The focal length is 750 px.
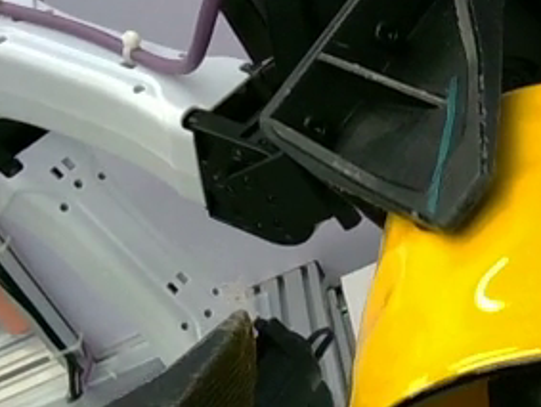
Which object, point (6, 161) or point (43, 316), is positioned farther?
point (43, 316)

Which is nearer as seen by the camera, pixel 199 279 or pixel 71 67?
pixel 71 67

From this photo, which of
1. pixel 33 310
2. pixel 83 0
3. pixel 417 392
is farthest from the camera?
pixel 33 310

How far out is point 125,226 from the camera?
20.56 inches

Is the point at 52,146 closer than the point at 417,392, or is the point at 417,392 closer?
the point at 417,392

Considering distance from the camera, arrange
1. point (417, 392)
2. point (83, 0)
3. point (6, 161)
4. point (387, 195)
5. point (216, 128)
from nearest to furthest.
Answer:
point (417, 392), point (387, 195), point (216, 128), point (6, 161), point (83, 0)

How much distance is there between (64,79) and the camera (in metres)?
0.40

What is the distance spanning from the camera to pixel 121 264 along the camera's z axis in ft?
1.70

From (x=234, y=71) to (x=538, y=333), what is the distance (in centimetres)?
28.5

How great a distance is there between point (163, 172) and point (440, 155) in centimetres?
26.4

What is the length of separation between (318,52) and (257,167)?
0.491 ft

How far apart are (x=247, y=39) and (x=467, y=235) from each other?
0.21 metres

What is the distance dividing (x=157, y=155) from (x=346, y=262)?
0.54 m

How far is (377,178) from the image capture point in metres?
0.14

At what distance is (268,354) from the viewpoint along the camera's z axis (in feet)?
1.75

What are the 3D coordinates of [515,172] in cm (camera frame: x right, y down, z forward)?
(4.3, -0.5, 12.8)

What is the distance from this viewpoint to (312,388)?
55.3 cm

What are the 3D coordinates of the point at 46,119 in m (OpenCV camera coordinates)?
(-0.119, -0.045, 0.426)

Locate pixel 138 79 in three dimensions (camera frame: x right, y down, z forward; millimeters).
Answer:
(-63, -61, 381)

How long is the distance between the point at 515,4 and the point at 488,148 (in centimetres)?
10.9

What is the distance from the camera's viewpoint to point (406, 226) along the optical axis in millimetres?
138

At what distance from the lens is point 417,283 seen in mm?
122

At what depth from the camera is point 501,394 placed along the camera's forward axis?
4.52 inches
